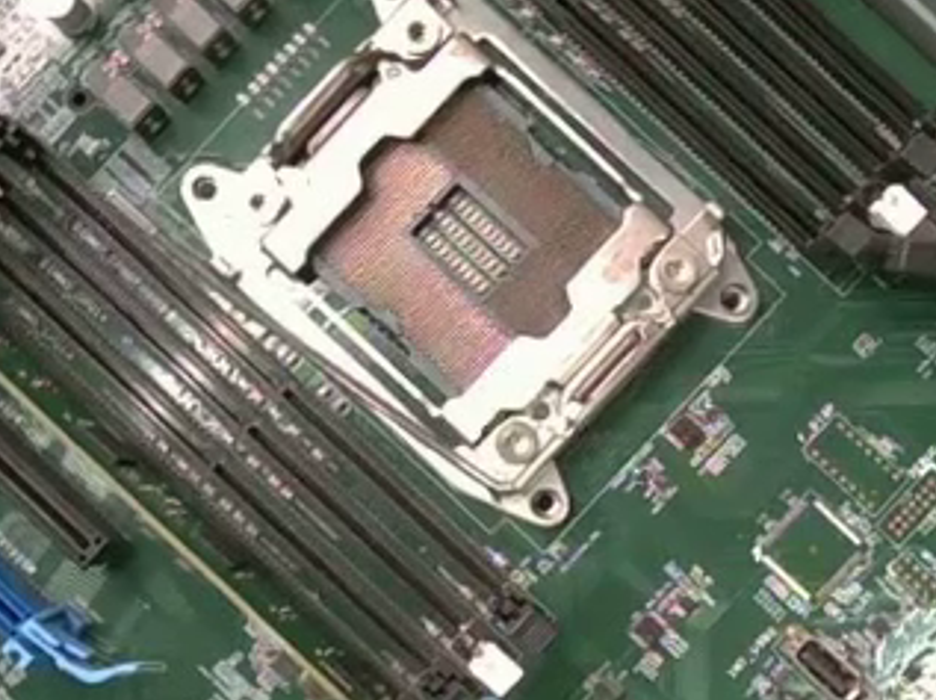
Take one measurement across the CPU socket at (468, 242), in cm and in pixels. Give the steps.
Actual size ≈ 8.5 cm
Opposite edges: (310, 96), (622, 385)
Size in the image = √((622 − 310)² + (385 − 96)²) = 425 px
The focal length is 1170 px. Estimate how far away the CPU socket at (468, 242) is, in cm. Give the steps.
Distance from the camera = focal length × actual size / size in the image = 1170 × 8.5 / 425 = 23.4 cm
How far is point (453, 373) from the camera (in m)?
0.23
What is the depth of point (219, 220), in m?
0.23
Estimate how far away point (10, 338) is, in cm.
23.3
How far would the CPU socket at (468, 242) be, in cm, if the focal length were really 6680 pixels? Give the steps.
Distance from the camera = focal length × actual size / size in the image = 6680 × 8.5 / 425 = 133.6 cm
